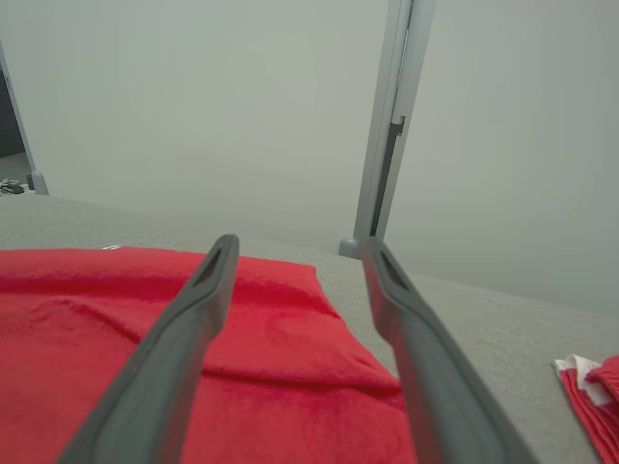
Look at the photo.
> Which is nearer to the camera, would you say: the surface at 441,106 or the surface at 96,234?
The surface at 96,234
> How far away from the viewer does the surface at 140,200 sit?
33.0 in
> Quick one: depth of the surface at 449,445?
2.1 in
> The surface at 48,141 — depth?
33.8 in
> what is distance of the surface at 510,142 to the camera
20.3 in
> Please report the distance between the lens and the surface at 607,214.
20.1 in
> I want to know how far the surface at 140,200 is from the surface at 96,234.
19.7 in
